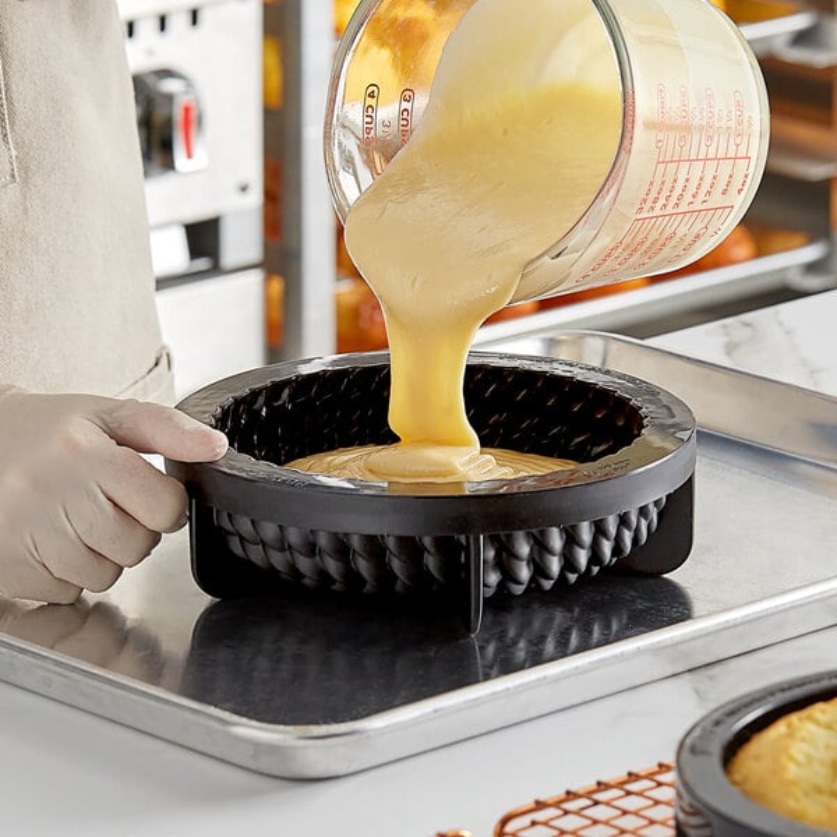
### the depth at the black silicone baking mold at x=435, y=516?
1.35 m

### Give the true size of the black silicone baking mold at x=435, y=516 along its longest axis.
0.25 m

